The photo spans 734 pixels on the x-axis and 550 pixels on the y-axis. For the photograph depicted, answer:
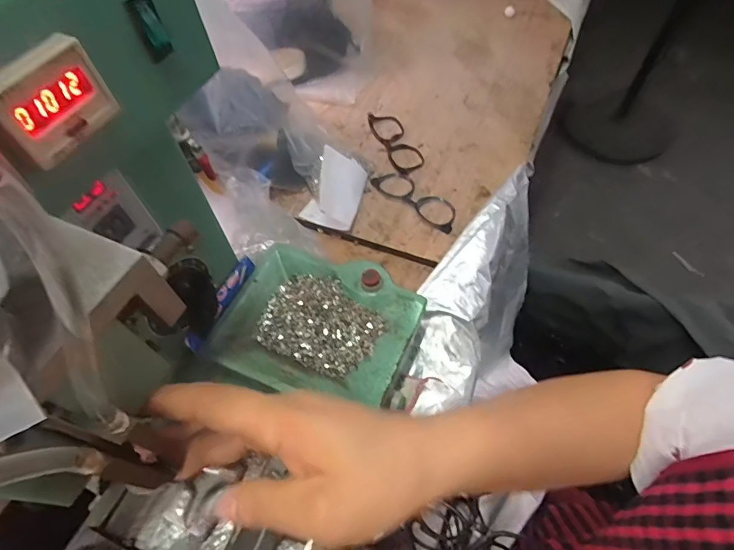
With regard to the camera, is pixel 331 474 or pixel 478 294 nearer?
pixel 331 474

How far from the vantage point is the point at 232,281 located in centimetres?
49.4

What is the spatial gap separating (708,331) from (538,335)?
59.2 cm

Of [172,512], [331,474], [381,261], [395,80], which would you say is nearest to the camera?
[331,474]

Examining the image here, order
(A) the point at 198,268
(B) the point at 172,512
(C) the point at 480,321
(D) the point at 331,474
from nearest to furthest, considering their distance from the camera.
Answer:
(D) the point at 331,474
(B) the point at 172,512
(A) the point at 198,268
(C) the point at 480,321

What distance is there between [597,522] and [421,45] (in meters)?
1.259

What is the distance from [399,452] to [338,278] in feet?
1.028

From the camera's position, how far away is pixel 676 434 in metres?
0.268

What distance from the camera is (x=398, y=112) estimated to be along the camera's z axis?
903 millimetres

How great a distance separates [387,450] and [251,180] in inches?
19.50

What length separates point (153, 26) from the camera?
0.219 m

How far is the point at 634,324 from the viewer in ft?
4.573

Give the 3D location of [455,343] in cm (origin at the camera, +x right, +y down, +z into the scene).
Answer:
(10.9, 8.4, 53.3)

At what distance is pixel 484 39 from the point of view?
129.0 cm

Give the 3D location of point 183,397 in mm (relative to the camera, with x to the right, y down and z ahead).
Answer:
(-90, 60, 211)

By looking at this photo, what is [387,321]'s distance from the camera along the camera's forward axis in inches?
18.93

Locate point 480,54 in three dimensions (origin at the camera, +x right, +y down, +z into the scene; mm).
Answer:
(333, -648, 1268)

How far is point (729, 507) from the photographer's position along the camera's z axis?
21.5cm

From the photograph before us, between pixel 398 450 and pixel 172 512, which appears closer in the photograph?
pixel 398 450

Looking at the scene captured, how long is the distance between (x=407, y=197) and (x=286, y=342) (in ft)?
1.087

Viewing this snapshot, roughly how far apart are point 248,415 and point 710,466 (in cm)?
24.6

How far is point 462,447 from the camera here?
0.236 meters

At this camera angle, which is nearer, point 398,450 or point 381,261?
point 398,450
